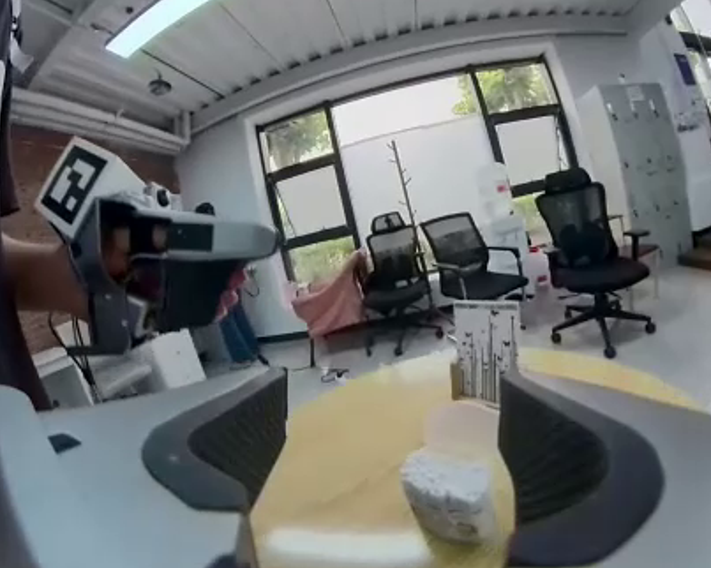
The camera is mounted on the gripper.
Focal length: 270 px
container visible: Yes.
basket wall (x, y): Basket wall not found.
